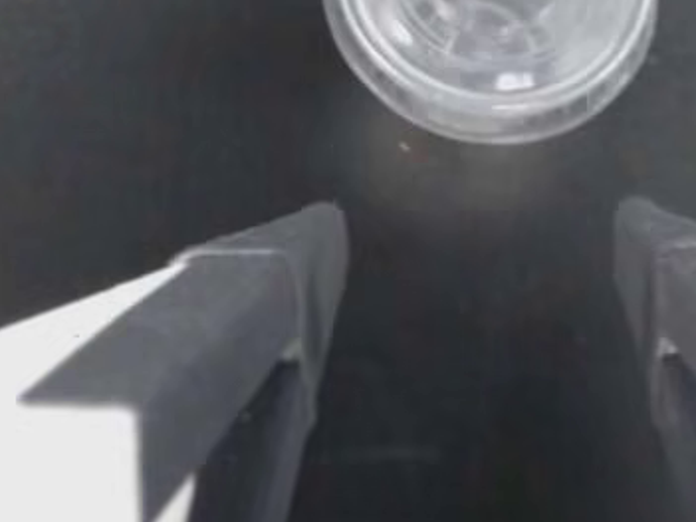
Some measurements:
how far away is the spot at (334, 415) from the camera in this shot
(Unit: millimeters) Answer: 184
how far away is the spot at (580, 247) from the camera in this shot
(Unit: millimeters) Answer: 189
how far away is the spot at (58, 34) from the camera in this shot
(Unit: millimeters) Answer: 197
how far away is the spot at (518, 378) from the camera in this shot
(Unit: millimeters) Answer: 185
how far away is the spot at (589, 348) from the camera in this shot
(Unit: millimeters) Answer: 186
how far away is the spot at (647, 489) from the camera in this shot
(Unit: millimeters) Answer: 181
